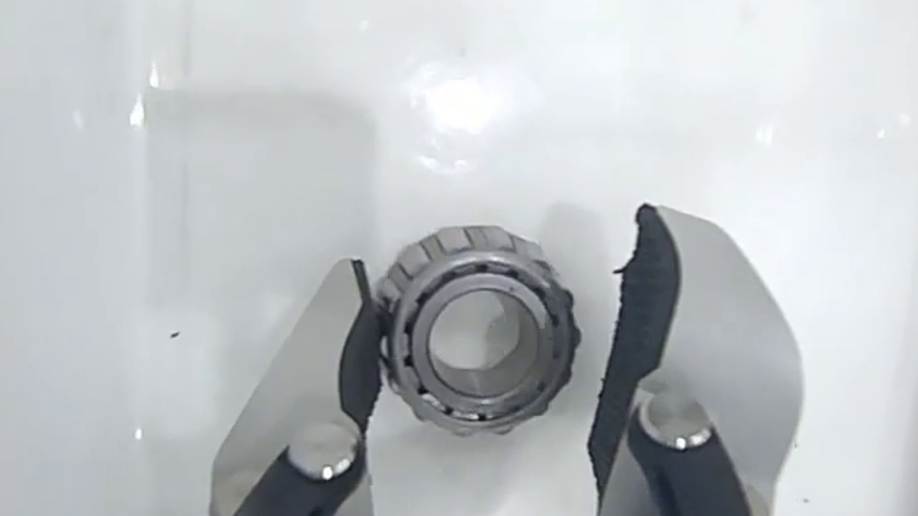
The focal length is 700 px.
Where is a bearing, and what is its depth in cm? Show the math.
Location: (480, 327)
Opposite edges: (469, 225), (491, 433)
Size in the image = sqrt((491 - 469)^2 + (433 - 225)^2) = 209 px
Real size: about 3.7 cm
Depth = focal length * real size / size in the image = 700 * 3.7 / 209 = 12.4 cm
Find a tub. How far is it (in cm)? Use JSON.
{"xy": [735, 12], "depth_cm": 13.2}
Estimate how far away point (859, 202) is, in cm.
14.3
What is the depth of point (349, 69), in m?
0.125
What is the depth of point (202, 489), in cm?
13.5
